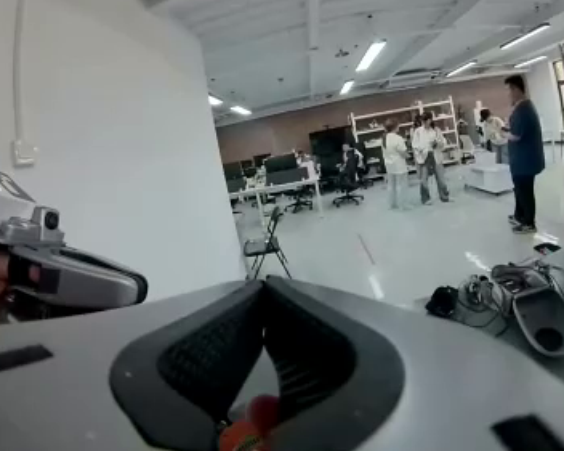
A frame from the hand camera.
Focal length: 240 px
1. Is the spot at [404, 108] or the spot at [120, 124] the nearer one?
spot at [120, 124]
2. How far away from the viewer does the spot at [181, 52] sit? (Unit: feet)
5.6
3. What's the depth to the spot at [473, 92]? (Unit: feet)
13.7
4. Is the spot at [157, 177] or is the spot at [324, 24] the farther one from the camera?
spot at [324, 24]
